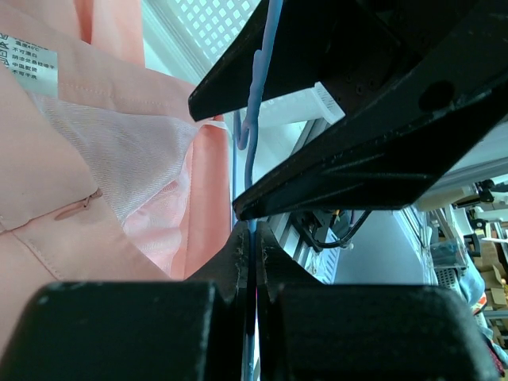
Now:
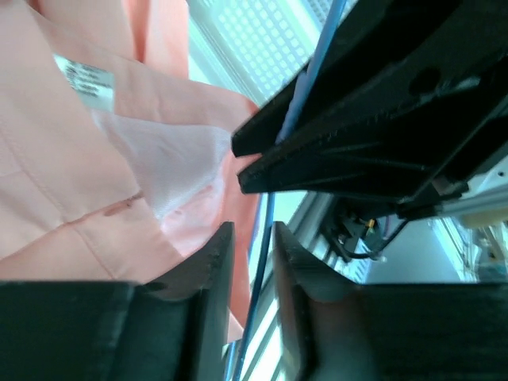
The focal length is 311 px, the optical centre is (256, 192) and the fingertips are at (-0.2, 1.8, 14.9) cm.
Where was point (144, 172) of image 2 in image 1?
[100, 167]
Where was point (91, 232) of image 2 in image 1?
[38, 240]
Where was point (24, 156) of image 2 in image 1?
out of view
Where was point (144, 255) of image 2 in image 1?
[104, 263]
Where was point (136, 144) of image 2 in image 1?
[87, 134]
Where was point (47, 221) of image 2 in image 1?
out of view
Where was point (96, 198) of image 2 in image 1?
[43, 200]
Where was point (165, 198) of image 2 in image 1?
[126, 196]
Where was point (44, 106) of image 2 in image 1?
out of view
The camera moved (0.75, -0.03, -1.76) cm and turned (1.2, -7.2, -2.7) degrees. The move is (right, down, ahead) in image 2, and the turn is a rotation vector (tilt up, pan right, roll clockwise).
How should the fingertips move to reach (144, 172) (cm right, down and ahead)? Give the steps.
Match in image 1: (100, 167)
Lens distortion: small
Without the rotation = (100, 167) rotated by (-1.2, 7.2, 2.7) degrees = (148, 169)
Disparity in x = 148 - 144 = 4 px, too small to triangulate
Depth: about 20.4 cm
Right of the camera = (x - centre x) * depth / focal length = (144 - 256) * 20.4 / 311 = -7.3 cm
Down from the camera = (y - centre y) * depth / focal length = (172 - 192) * 20.4 / 311 = -1.3 cm
From the fingertips = (right, down, depth) - fingertips = (-7.3, -1.3, 20.4) - (-0.2, 1.8, 14.9) = (-7.1, -3.1, 5.5) cm
Between the fingers? no
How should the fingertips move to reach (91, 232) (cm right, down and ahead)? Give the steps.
Match in image 1: (38, 240)
Lens distortion: small
Without the rotation = (38, 240) rotated by (-1.2, 7.2, 2.7) degrees = (89, 234)
Disparity in x = 89 - 91 = -2 px, too small to triangulate
Depth: about 17.9 cm
Right of the camera = (x - centre x) * depth / focal length = (91 - 256) * 17.9 / 311 = -9.5 cm
Down from the camera = (y - centre y) * depth / focal length = (232 - 192) * 17.9 / 311 = 2.3 cm
From the fingertips = (right, down, depth) - fingertips = (-9.5, 2.3, 17.9) - (-0.2, 1.8, 14.9) = (-9.3, 0.5, 3.0) cm
Between the fingers? no
